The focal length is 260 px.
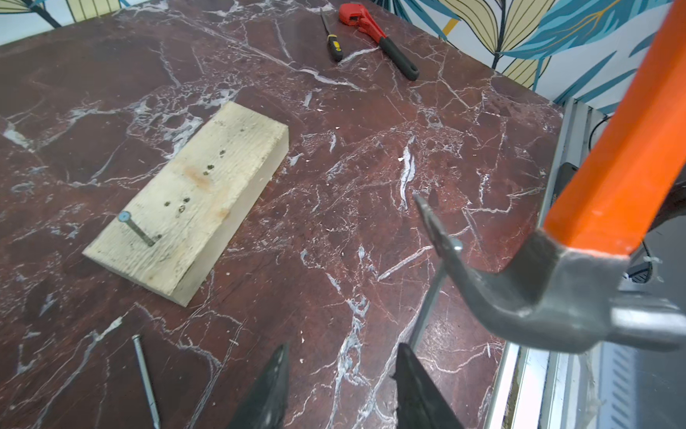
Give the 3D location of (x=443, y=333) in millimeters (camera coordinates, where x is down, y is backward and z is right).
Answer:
(112, -267, 101)

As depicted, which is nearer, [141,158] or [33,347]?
[33,347]

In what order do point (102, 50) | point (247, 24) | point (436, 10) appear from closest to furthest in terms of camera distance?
1. point (102, 50)
2. point (247, 24)
3. point (436, 10)

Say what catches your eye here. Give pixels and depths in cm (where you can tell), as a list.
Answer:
- red-headed wrench [375, 35]: 50.0 cm
- pulled nail [434, 293]
- loose nail [147, 380]: 20.7 cm

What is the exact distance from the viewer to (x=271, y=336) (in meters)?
0.238

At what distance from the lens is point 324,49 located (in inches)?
18.29

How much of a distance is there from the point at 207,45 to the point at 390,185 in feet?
1.192

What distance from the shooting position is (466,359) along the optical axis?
259 mm

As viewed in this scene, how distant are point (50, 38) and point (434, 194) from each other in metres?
0.574

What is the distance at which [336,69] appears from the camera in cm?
44.3

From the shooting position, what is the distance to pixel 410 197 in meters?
0.341

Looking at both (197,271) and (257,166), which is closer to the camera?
(197,271)

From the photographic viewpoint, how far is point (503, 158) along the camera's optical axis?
0.410 meters

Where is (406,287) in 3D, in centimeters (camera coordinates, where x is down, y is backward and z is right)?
(7.3, -28.3, 6.9)

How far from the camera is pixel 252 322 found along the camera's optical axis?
0.241 m

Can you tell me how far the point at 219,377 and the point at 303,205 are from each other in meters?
0.171

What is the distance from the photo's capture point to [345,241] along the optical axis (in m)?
0.295

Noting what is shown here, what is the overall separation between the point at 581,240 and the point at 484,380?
0.226 m
